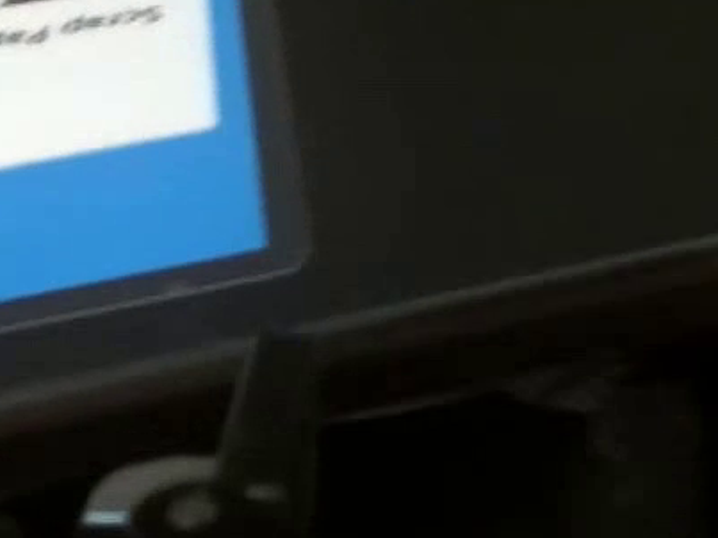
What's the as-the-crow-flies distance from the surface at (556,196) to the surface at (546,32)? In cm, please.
5.2

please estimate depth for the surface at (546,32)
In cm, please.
24.8

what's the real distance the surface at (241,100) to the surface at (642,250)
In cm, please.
8.4

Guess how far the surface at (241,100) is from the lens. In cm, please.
24.3

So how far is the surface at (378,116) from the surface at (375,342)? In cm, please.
5.5

